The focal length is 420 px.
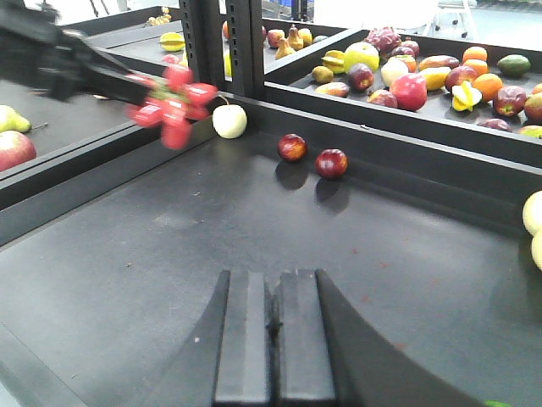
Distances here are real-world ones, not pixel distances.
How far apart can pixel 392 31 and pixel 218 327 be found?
5.016 feet

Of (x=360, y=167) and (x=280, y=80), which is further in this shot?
(x=280, y=80)

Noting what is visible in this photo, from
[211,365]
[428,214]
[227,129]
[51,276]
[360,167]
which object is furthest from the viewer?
[227,129]

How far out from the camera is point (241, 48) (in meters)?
0.993

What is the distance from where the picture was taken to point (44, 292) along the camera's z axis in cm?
59.0

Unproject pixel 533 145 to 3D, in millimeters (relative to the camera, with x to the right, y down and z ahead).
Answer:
(495, -83, 790)

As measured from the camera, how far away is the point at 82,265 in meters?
0.636

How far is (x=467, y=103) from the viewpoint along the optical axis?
3.441 ft

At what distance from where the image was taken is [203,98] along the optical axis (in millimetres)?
500

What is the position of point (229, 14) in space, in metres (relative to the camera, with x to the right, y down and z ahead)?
(-0.088, -0.395, 0.952)

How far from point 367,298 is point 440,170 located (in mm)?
356

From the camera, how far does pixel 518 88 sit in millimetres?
1038

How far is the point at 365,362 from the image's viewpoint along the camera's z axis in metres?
0.078

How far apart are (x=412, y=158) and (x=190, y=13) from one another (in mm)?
623

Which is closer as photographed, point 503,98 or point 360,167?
point 360,167

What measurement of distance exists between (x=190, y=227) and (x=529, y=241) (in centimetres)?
54.6

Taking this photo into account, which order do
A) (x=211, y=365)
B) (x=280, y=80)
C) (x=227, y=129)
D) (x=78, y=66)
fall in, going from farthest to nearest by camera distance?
(x=280, y=80)
(x=227, y=129)
(x=78, y=66)
(x=211, y=365)

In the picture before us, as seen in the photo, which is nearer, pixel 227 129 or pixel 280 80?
pixel 227 129

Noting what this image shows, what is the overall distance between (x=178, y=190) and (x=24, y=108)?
674 mm

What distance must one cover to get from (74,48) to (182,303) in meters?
0.338

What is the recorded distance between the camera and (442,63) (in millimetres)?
1275

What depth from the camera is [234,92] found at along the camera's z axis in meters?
1.065

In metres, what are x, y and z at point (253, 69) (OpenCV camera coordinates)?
(-0.038, -0.301, 1.045)
